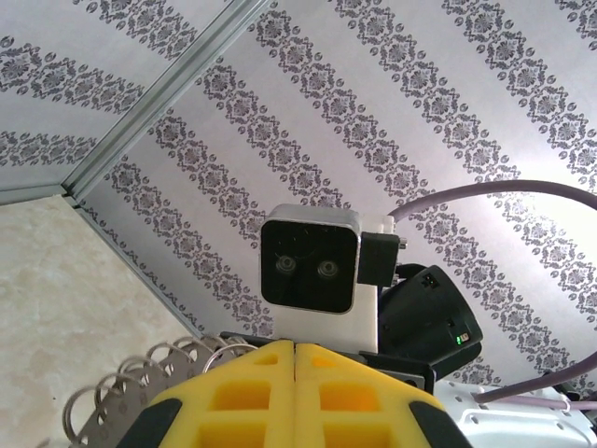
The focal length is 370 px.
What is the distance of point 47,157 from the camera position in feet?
1.968

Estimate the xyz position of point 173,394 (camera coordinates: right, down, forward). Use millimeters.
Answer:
(-21, 30, 66)

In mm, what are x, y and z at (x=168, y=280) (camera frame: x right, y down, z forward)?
(-259, 112, 767)

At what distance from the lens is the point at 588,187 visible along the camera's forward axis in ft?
2.136

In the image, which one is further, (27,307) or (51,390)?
(27,307)

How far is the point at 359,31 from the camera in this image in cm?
63.6

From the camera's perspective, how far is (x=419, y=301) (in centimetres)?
22.6

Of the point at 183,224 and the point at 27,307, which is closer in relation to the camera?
the point at 27,307

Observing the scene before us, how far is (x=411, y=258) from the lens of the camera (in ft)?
2.327

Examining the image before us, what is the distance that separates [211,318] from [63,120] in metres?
0.455

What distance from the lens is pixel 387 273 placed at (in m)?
0.157

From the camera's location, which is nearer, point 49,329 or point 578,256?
point 49,329

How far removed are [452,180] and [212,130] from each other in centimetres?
45.8

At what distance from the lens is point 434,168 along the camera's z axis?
0.671 m

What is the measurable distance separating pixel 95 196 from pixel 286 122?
418 mm

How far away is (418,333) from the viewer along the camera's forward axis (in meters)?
0.220

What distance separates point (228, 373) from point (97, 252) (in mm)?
639

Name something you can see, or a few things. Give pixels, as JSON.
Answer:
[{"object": "large silvery-grey wire keyring", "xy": [129, 411]}]
